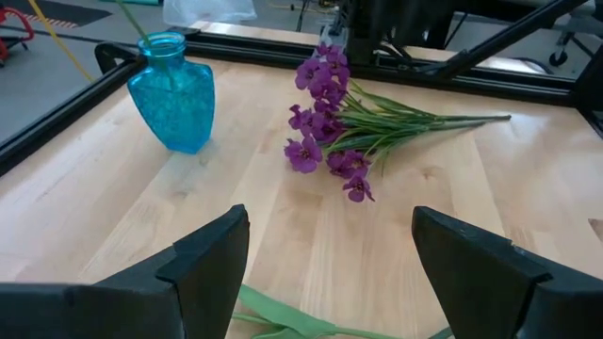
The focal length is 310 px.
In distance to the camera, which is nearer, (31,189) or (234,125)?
(31,189)

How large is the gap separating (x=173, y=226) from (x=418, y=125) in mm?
312

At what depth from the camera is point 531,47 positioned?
9.113ft

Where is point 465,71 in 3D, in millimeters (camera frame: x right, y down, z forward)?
(261, -164, 489)

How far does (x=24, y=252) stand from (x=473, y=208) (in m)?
0.435

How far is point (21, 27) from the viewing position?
2.652 m

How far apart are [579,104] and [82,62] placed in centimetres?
292.6

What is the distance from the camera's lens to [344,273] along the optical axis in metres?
0.267

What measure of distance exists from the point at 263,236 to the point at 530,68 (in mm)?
613

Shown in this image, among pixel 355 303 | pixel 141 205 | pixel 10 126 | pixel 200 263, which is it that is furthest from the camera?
pixel 10 126

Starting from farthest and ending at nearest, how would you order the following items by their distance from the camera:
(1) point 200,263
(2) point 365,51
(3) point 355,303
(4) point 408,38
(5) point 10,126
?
(5) point 10,126, (2) point 365,51, (4) point 408,38, (3) point 355,303, (1) point 200,263

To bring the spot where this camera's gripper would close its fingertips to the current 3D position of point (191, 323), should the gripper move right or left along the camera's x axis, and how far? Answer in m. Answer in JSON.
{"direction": "left", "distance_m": 0.034}

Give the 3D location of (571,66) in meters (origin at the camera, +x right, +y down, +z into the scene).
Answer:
(2.213, -0.877, 2.499)

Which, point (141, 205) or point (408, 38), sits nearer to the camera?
point (408, 38)

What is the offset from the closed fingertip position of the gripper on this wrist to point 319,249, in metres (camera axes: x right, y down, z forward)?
(0.005, 0.052, 0.174)

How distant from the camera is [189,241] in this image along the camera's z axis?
77 mm

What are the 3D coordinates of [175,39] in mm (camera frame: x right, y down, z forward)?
(-130, -135, 306)

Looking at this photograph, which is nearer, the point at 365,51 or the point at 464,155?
the point at 464,155

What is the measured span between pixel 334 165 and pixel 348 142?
3.0cm

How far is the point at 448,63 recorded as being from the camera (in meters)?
0.493

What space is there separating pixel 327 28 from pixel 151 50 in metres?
0.423

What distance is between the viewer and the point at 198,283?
0.067 metres

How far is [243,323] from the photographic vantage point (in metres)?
0.233

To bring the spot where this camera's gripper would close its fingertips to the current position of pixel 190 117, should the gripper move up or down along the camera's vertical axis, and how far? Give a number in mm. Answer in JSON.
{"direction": "up", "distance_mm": 80}

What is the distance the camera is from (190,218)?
0.302m

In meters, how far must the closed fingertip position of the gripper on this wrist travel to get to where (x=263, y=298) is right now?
0.160

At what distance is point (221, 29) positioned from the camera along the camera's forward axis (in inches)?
26.25
